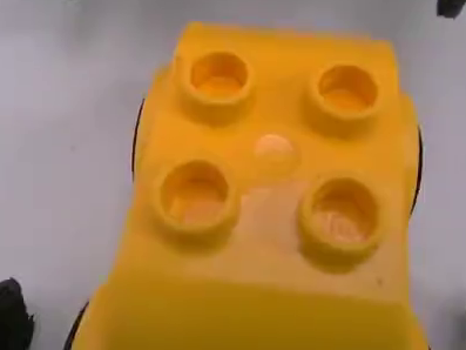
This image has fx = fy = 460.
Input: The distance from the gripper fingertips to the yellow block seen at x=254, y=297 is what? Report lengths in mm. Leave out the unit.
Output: 34
